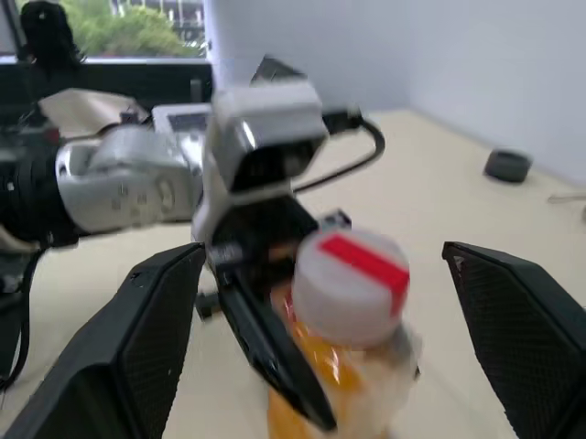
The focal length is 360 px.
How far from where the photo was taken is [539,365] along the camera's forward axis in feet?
0.218

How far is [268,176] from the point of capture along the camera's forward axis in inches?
6.71

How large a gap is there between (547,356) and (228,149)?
0.124 m

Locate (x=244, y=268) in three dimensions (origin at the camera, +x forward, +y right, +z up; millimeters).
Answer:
(173, -20, -24)

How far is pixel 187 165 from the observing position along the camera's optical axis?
0.244 metres

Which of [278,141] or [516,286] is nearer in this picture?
[516,286]

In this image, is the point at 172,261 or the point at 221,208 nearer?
the point at 172,261

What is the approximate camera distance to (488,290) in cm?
8.3

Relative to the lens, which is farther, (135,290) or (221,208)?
(221,208)

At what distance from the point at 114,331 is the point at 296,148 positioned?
0.361 feet

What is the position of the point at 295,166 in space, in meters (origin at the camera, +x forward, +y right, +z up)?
(0.172, 0.004, 0.024)

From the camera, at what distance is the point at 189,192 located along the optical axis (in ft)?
0.826

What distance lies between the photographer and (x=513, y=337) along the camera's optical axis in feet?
0.242

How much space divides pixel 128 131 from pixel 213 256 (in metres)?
0.122

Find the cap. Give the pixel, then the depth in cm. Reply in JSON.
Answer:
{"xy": [352, 270], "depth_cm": 13.3}

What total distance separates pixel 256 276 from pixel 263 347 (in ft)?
0.131

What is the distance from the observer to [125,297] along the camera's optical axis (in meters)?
0.070

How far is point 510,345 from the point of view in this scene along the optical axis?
0.245ft
